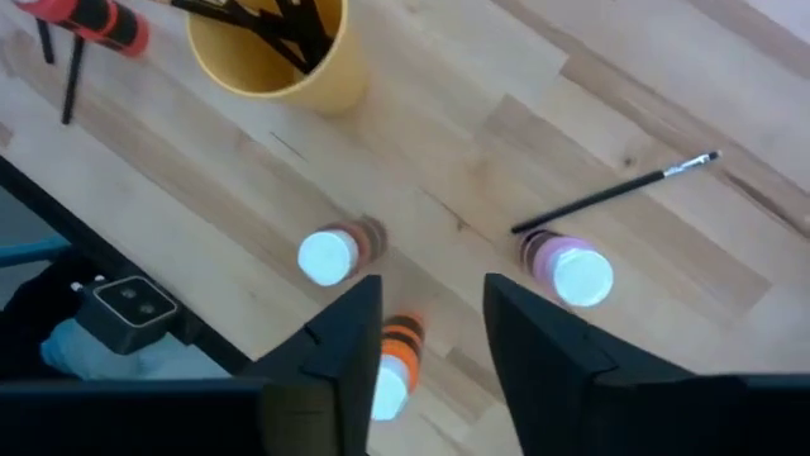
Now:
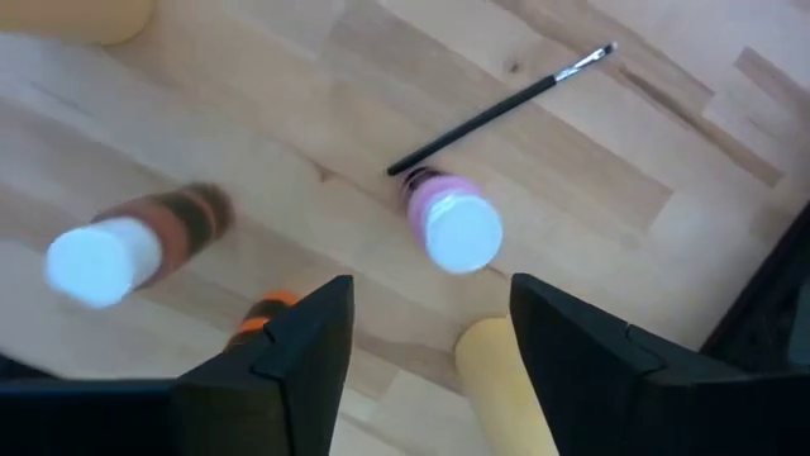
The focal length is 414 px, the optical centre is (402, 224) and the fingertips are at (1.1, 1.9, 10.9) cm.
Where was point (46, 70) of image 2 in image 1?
[286, 129]
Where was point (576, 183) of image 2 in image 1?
[675, 262]
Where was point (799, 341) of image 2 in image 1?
out of view
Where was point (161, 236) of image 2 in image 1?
[361, 247]
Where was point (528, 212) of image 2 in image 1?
[628, 281]
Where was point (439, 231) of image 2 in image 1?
[566, 273]
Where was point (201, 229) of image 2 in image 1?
[375, 250]
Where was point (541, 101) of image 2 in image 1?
[649, 191]
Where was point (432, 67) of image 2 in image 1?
[559, 155]
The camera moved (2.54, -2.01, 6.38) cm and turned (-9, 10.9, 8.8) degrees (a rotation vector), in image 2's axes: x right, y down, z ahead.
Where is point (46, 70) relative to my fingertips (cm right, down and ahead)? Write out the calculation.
Same point in image 1: (286, 129)
Lens distortion: small
Without the rotation = (286, 129) rotated by (9, -10.9, -8.8) degrees = (166, 75)
Shift in x = 166 - 46 = 120 px
Pixels from centre = 166 - 402 = -236 px
Depth = (focal length * move right - pixels from centre * move ahead) / shift = (414 * 2.54 - (-236) * 6.38) / 120 = (1051.56 - (-1505.68)) / 120 = 2557.24 / 120 = 21.3 cm
Right of the camera ~ -18.6 cm
Down from the camera ~ -8.1 cm
Offset = (right, down, depth) - fingertips = (-18.6, -8.1, 21.3) - (1.1, 1.9, 10.9) = (-19.7, -10.0, 10.4) cm
Between the fingers? no
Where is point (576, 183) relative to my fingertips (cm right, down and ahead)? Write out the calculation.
Same point in image 1: (675, 262)
Lens distortion: small
Without the rotation = (675, 262) rotated by (9, -10.9, -8.8) degrees = (572, 164)
Shift in y = 164 - 183 = -19 px
Pixels from centre = 164 - 224 = -60 px
Depth = (focal length * move down - pixels from centre * move ahead) / shift = (414 * (-2.01) - (-60) * 6.38) / (-19) = (-832.14 - (-382.8)) / (-19) = -449.34 / (-19) = 23.6 cm
Right of the camera = (x - centre x) * depth / focal length = (576 - 402) * 23.6 / 414 = 9.9 cm
Down from the camera = (y - centre y) * depth / focal length = (183 - 224) * 23.6 / 414 = -2.3 cm
Offset = (right, down, depth) - fingertips = (9.9, -2.3, 23.6) - (1.1, 1.9, 10.9) = (8.8, -4.2, 12.7) cm
Between the fingers? no
